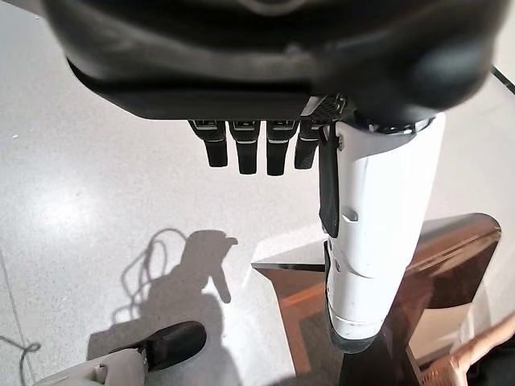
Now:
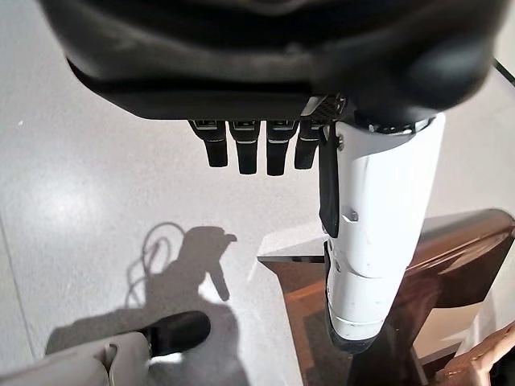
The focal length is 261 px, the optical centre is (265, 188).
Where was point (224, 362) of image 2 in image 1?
[220, 370]
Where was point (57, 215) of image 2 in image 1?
[52, 227]
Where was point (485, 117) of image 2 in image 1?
[477, 118]
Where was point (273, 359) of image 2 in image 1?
[270, 365]
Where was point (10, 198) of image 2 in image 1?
[5, 212]
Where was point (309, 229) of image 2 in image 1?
[302, 234]
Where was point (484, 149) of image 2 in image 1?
[476, 149]
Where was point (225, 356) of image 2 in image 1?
[221, 364]
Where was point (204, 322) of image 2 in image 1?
[200, 331]
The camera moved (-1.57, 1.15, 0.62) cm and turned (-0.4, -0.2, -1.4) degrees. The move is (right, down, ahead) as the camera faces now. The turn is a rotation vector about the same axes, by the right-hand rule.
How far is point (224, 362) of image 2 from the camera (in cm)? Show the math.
Match in image 1: (220, 370)
Lens distortion: small
Without the rotation = (220, 370) rotated by (0.4, 0.2, 1.4) degrees = (217, 366)
Parallax in x = 217 - 224 = -7 px, too small to triangulate
Depth by eye ≈ 51.9 cm
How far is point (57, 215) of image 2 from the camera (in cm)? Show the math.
Match in image 1: (52, 227)
Lens distortion: small
Without the rotation = (52, 227) rotated by (0.4, 0.2, 1.4) degrees = (53, 220)
Parallax in y = 220 - 215 = 5 px, too small to triangulate
Depth by eye ≈ 55.7 cm
